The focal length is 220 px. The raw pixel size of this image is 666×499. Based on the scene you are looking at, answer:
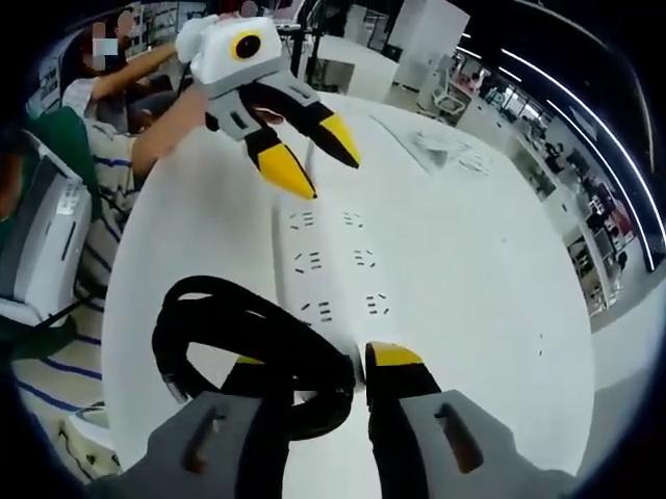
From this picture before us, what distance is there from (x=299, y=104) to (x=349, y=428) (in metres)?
0.293

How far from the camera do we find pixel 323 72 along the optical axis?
5.130ft

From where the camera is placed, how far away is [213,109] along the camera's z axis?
141mm

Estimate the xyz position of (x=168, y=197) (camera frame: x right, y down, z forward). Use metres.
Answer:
(-0.209, -0.068, 0.222)

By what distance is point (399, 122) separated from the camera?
1.549ft

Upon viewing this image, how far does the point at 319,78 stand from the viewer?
161.9 cm

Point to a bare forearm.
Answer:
(167, 114)

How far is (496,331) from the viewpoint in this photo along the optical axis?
223mm

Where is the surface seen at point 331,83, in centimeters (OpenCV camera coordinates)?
(0.8, -158.5, 166.8)

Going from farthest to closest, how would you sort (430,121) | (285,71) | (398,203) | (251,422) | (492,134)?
(492,134) → (430,121) → (398,203) → (285,71) → (251,422)

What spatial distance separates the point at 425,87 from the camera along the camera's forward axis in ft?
8.379

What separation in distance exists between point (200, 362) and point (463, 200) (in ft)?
1.497

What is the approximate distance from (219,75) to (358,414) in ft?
1.027

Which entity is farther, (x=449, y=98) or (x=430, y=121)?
(x=449, y=98)

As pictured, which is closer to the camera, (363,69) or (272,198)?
(272,198)

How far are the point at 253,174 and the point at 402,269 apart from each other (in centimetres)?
22.4

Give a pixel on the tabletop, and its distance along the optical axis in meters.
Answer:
(468,270), 0.265 meters

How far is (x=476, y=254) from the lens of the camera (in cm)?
28.5

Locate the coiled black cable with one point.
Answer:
(245, 353)

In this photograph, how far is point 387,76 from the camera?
59.50 inches

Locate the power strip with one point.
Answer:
[328, 272]
